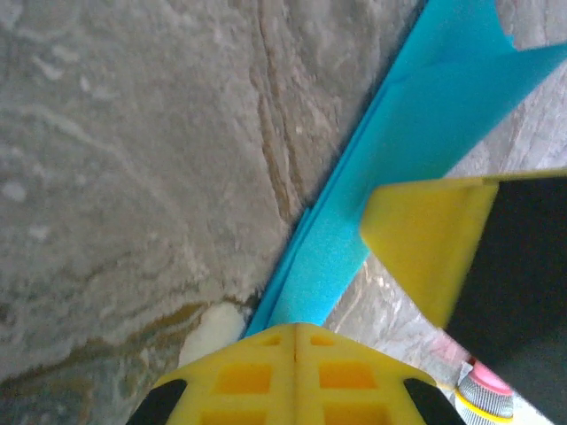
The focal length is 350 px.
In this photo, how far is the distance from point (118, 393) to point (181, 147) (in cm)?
5.2

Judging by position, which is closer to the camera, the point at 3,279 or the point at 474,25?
the point at 3,279

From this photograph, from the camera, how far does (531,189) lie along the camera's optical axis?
0.222 ft

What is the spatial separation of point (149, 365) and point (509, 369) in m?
0.07

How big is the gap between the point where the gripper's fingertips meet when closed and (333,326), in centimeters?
3.6

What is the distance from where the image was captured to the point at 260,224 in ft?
0.27

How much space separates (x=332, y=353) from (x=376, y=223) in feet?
0.14

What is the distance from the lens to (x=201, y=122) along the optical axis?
0.06 meters

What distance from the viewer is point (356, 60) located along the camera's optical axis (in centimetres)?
8.5

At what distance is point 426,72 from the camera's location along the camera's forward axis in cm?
9.9

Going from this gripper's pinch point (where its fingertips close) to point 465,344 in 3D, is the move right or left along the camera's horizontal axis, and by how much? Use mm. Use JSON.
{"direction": "right", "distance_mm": 38}

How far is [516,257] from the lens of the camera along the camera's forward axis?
0.226 ft

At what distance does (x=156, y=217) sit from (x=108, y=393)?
0.123 feet

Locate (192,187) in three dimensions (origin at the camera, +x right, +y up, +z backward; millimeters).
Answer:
(-18, 5, -66)

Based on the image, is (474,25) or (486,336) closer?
(486,336)

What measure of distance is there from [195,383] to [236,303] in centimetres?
2.5

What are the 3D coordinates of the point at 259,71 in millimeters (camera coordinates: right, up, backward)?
(-6, 28, -67)

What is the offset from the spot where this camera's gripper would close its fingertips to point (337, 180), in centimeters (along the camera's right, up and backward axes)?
(1.2, 4.4, -0.2)

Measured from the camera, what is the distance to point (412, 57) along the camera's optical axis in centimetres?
9.7

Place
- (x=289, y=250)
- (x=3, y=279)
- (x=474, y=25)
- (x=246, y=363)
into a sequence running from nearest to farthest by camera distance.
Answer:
1. (x=3, y=279)
2. (x=246, y=363)
3. (x=289, y=250)
4. (x=474, y=25)

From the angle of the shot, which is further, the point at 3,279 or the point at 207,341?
the point at 207,341

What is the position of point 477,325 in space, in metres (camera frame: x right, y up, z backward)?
(0.041, -0.024, -0.074)

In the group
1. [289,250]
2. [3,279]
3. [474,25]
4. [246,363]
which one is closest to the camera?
[3,279]

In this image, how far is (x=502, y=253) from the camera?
71 mm

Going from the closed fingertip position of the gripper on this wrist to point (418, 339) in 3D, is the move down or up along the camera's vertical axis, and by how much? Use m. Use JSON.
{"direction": "down", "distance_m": 0.040}

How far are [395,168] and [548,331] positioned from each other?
57mm

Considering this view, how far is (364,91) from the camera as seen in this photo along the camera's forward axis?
92 millimetres
